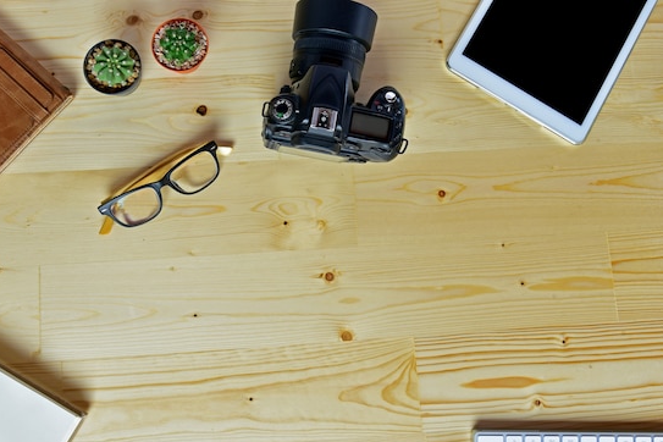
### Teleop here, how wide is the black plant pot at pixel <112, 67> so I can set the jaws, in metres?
Roughly 0.061 metres.

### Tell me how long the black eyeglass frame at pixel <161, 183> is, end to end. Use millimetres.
Somewhere around 128 millimetres.

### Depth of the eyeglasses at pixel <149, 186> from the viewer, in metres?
About 0.988 metres.

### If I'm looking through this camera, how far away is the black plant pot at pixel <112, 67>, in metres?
Around 0.999 metres.

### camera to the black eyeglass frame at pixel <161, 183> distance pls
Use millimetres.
Depth: 991 millimetres.

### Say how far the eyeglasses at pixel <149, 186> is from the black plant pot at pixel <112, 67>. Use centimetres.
I get 12.7 centimetres.

